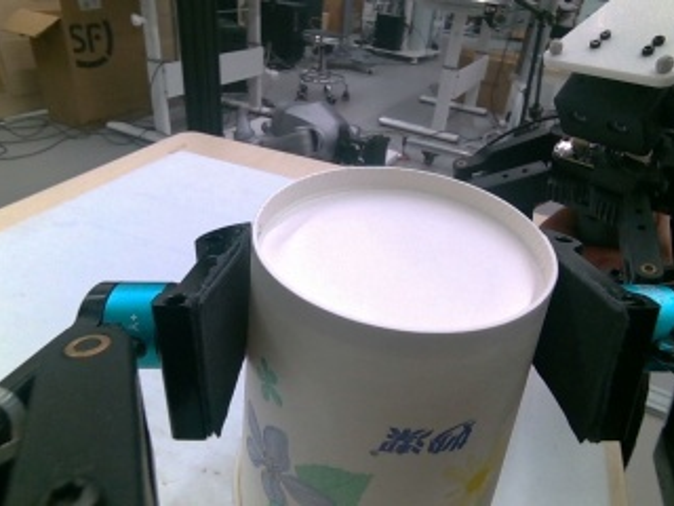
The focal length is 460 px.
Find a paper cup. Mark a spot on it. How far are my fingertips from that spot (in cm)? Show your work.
Where the fingertips would meet: pixel (380, 282), depth ≈ 11.4 cm
Paper cup: pixel (405, 268), depth ≈ 8.8 cm
Ahead = object depth - fingertip depth = 8.8 - 11.4 = -2.6 cm
Right of the fingertips ≈ 0.3 cm
Down from the fingertips ≈ -0.4 cm
Straight-line distance = √(ahead² + right² + down²) = √((-2.6)² + 0.3² + (-0.4)²) = 2.6 cm
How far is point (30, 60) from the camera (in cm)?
236.9
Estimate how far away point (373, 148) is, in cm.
195.8
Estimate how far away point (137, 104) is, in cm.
249.3
